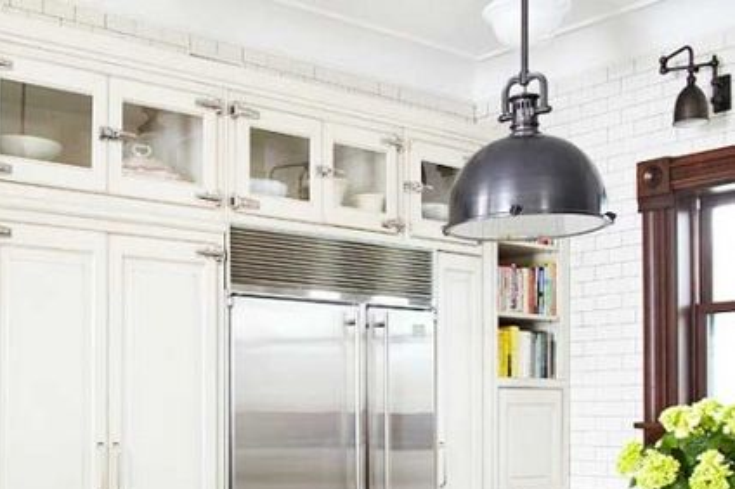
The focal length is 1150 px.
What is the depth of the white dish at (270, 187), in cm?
471.5
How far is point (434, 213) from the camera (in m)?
5.338
